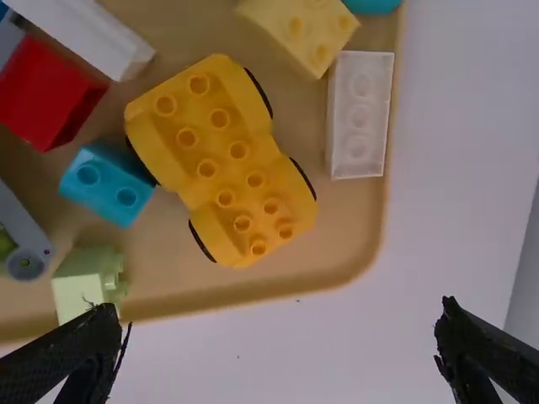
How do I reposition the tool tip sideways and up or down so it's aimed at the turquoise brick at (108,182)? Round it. 7 centimetres left; 2 centimetres up
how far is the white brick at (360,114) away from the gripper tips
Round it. 12 centimetres
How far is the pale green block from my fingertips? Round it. 9 centimetres
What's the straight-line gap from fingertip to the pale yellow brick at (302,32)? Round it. 12 centimetres
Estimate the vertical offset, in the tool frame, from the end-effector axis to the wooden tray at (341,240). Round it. 4 centimetres down
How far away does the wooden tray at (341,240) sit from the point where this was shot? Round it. 21 centimetres
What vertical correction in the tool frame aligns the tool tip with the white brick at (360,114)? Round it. 4 centimetres up
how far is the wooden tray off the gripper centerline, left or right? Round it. 4 centimetres right
